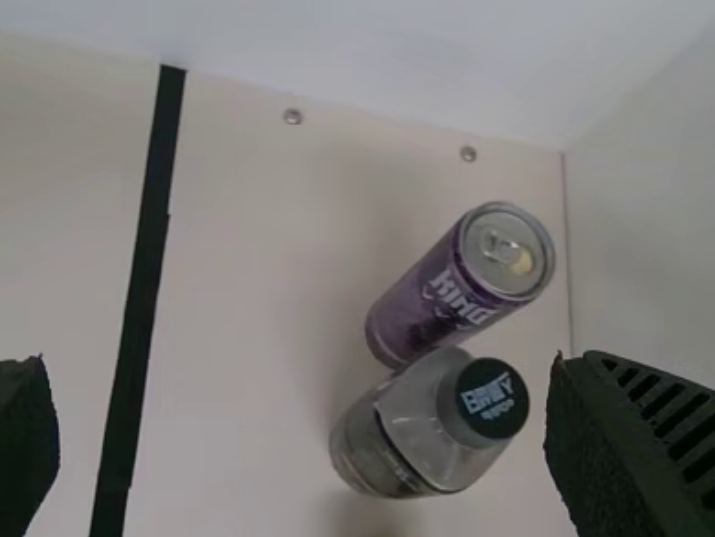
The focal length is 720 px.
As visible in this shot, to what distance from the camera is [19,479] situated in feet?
0.325

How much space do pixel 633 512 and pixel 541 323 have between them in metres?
0.469

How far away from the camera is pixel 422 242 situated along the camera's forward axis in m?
0.533

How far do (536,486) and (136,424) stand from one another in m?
0.271

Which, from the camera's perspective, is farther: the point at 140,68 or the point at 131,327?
the point at 140,68

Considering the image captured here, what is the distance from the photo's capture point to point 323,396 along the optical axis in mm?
468

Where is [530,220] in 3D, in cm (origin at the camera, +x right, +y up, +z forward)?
(9.0, 2.4, 37.9)

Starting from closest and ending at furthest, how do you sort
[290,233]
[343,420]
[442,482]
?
[442,482], [343,420], [290,233]

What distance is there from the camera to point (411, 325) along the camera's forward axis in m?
0.426

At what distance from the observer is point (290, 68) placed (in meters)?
0.524

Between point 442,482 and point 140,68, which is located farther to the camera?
point 140,68

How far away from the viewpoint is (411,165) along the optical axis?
55.4 cm

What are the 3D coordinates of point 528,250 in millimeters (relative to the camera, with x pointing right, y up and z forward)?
(88, 9, 374)

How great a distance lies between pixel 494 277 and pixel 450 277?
0.074ft

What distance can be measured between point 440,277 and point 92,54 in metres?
0.304

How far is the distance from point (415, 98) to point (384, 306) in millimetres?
178

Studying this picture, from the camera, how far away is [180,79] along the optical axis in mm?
522

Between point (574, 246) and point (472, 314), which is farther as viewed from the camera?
point (574, 246)

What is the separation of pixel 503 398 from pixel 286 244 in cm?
22.5

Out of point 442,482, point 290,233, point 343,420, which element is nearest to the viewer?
point 442,482

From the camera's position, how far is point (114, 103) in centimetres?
50.0

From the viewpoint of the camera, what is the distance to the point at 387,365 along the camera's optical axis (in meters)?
0.485

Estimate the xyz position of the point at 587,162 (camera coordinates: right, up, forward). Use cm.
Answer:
(17.9, 8.2, 56.9)
